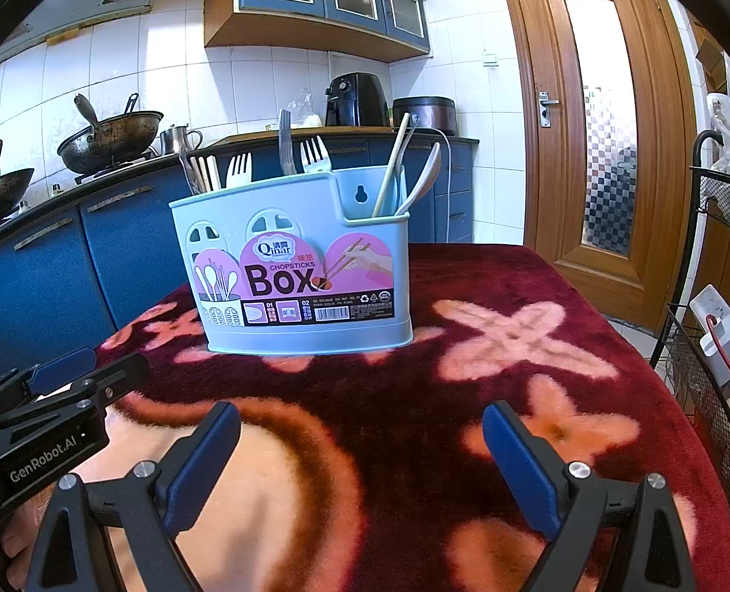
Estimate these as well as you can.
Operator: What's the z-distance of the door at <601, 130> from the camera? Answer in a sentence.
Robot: The door at <601, 130> sits about 0.953 meters away.
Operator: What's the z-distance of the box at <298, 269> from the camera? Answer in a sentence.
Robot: The box at <298, 269> sits about 0.224 meters away.
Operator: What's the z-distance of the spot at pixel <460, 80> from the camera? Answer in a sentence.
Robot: The spot at pixel <460, 80> sits about 1.313 meters away.
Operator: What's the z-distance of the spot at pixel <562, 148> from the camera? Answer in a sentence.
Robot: The spot at pixel <562, 148> sits about 1.122 meters away.
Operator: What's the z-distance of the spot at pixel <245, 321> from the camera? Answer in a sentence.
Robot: The spot at pixel <245, 321> sits about 0.247 meters away.
